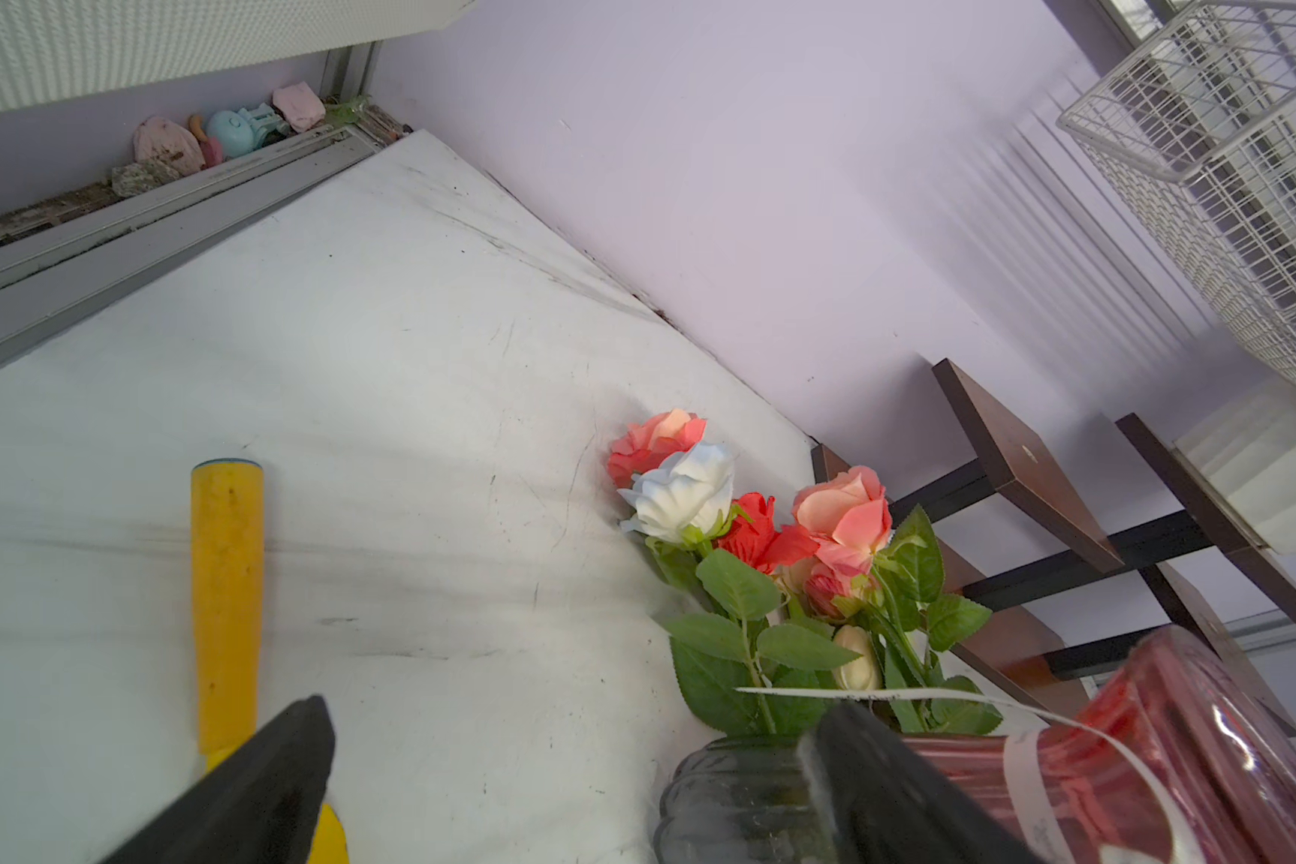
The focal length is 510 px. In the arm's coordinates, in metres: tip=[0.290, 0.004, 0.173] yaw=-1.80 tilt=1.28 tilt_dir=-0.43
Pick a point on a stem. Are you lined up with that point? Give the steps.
Stem: at (760, 680)
Going straight down, the gripper lands at: (351, 839)
Offset right in the picture ~ 0.195 m
Offset up in the picture ~ 0.078 m
Picture right, in the arm's axes = (cos(yaw), sin(yaw)) = (cos(-1.80), sin(-1.80)) = (-0.227, -0.974)
Picture up, in the arm's axes = (-sin(yaw), cos(yaw)) = (0.974, -0.227)
Move = offset right * picture right + offset up * picture up = 0.195 * (-0.227, -0.974) + 0.078 * (0.974, -0.227) = (0.032, -0.208) m
Goal = tip + move = (0.290, 0.004) + (0.032, -0.208) = (0.322, -0.204) m
Length of the move = sqrt(0.032**2 + (-0.208)**2) = 0.210 m
Lined up (within 0.02 m)? 0.210 >= 0.02, so no
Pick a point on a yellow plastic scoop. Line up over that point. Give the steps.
Yellow plastic scoop: at (224, 480)
Going straight down, the gripper lands at: (351, 839)
Offset right in the picture ~ -0.090 m
Offset up in the picture ~ 0.100 m
Picture right, in the arm's axes = (cos(yaw), sin(yaw)) = (cos(-1.80), sin(-1.80)) = (-0.227, -0.974)
Picture up, in the arm's axes = (-sin(yaw), cos(yaw)) = (0.974, -0.227)
Move = offset right * picture right + offset up * picture up = -0.090 * (-0.227, -0.974) + 0.100 * (0.974, -0.227) = (0.118, 0.065) m
Goal = tip + move = (0.290, 0.004) + (0.118, 0.065) = (0.408, 0.069) m
Length of the move = sqrt(0.118**2 + 0.065**2) = 0.135 m
Lined up before the move (within 0.02 m)? 0.135 >= 0.02, so no
